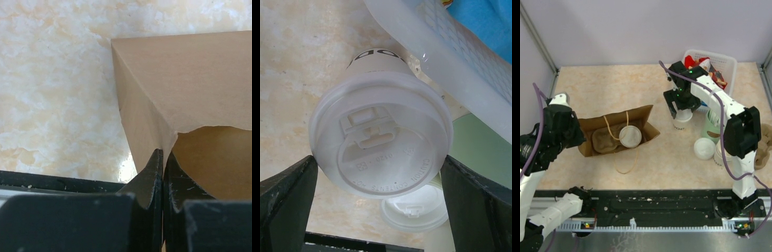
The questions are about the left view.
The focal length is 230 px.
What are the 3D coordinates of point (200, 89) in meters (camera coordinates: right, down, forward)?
(0.054, -0.027, 0.160)

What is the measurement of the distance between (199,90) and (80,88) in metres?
0.298

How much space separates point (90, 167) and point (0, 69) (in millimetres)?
227

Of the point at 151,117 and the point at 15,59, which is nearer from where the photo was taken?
the point at 151,117

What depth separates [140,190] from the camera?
0.271 ft

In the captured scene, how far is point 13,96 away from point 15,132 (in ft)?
0.202

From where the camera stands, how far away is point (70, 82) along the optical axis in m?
0.422

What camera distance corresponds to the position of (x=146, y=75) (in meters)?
0.201

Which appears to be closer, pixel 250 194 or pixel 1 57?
pixel 250 194

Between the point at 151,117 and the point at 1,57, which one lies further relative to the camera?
the point at 1,57

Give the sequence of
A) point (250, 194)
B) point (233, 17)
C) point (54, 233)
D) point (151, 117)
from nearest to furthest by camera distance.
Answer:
point (54, 233) → point (151, 117) → point (250, 194) → point (233, 17)

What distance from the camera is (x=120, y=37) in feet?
1.364

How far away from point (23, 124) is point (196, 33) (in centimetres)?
35.5

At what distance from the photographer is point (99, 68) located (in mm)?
420

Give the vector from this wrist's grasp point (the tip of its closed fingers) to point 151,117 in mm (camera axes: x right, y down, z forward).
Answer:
(-7, -25, 11)

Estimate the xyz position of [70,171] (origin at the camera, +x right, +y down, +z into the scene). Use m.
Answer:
(-0.098, 0.083, 0.434)

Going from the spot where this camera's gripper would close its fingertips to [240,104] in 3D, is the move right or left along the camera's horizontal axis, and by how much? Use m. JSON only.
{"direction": "right", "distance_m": 0.046}

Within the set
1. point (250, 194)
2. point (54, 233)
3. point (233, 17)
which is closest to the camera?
point (54, 233)

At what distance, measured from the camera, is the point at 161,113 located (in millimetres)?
134

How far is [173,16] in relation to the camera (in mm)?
413

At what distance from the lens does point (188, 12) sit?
412 mm

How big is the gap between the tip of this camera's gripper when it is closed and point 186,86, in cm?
5.8

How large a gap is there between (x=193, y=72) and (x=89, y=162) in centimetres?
29.1

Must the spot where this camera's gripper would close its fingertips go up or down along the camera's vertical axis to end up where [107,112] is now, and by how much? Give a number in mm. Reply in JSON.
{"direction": "up", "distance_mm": 44}

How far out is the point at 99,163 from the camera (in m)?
0.433

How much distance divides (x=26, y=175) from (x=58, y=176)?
0.055 m

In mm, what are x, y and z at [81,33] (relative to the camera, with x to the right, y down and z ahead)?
(-76, -162, 416)
